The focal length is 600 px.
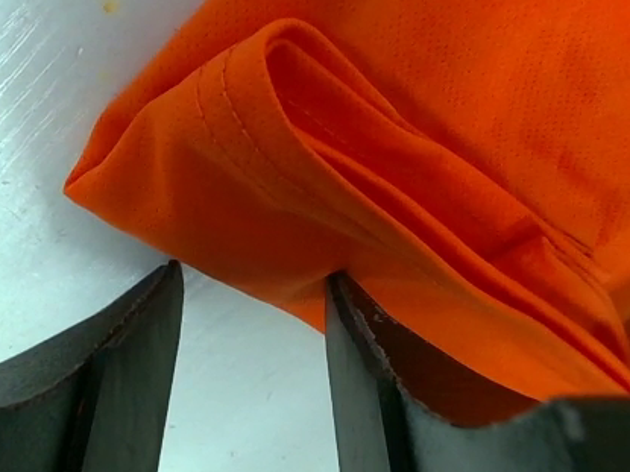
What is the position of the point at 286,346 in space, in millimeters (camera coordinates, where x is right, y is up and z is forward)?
(-9, -33, 178)

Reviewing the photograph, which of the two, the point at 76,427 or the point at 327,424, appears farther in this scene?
the point at 327,424

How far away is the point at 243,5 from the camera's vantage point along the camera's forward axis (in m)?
0.111

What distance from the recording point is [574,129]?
149 mm

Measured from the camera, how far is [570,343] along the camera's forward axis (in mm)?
174

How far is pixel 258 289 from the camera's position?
0.151 meters

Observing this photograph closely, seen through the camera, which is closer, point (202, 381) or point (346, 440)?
point (346, 440)

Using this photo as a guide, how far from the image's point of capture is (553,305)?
171 mm

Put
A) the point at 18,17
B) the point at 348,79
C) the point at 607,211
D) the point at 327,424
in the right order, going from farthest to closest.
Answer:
the point at 327,424, the point at 607,211, the point at 348,79, the point at 18,17

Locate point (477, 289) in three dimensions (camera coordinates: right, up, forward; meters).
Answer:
(0.041, -0.013, 0.156)

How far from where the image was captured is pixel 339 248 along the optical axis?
146mm

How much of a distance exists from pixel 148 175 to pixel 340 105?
0.140 feet

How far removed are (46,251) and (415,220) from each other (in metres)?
0.086

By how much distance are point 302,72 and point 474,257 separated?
6.6cm

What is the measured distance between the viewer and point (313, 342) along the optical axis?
0.179 metres

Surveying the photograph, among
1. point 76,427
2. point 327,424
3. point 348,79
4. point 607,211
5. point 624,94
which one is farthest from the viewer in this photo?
point 327,424

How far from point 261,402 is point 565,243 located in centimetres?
10.3

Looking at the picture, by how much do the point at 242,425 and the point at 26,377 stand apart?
127 mm

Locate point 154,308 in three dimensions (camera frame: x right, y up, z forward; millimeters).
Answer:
(-32, -14, 116)

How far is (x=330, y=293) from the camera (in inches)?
5.67

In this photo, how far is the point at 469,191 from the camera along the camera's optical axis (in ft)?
0.484

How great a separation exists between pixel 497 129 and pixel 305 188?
2.03 inches

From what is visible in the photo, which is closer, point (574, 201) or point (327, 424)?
point (574, 201)
